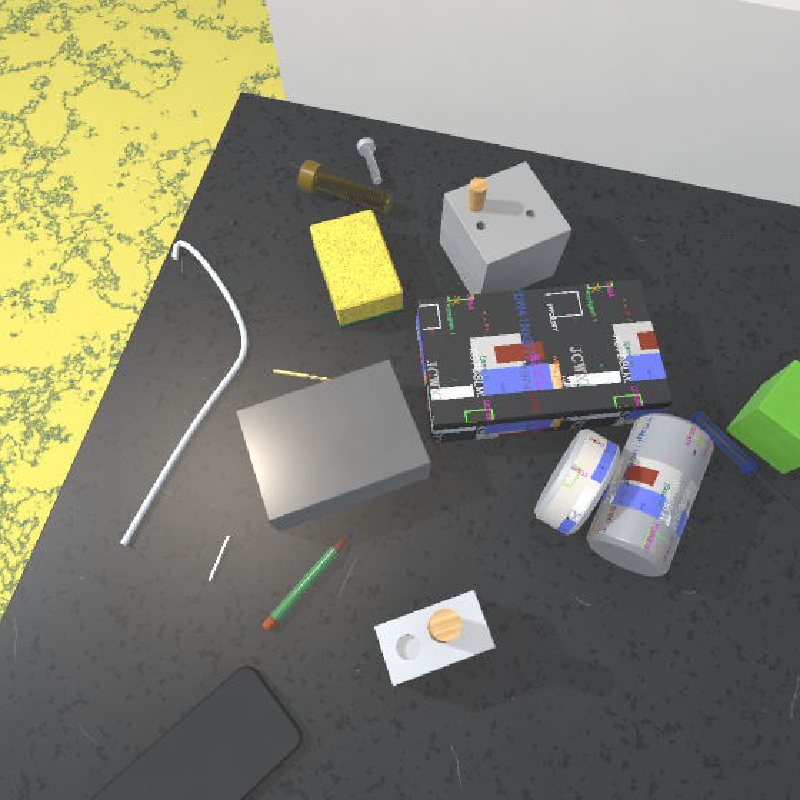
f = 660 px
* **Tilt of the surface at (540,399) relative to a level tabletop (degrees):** 0
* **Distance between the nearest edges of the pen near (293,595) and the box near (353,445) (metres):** 0.02
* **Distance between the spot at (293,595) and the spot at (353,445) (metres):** 0.13
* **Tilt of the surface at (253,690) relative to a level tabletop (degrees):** 0
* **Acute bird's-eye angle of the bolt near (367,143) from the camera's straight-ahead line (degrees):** 16
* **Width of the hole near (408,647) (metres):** 0.02
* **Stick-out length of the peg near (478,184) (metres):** 0.03
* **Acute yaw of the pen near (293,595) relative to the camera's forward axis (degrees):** 40
